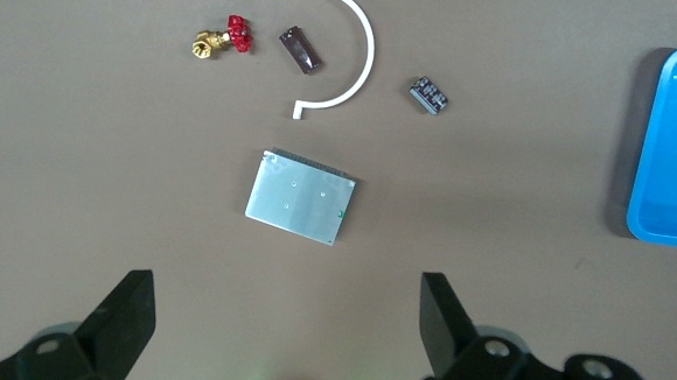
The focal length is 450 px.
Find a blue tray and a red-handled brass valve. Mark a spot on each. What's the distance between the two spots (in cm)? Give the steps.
Blue tray: pixel (657, 197), depth ≈ 61.9 cm
Red-handled brass valve: pixel (237, 34), depth ≈ 58.7 cm
Offset across the image ≈ 61.3 cm
Depth offset = 61.9 − 58.7 = 3.2 cm
Distance = √(offset across the image² + depth offset²) = √(61.3² + 3.2²) = 61.4 cm
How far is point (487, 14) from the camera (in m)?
0.60
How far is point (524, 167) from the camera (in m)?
0.63
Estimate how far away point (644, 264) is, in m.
0.64
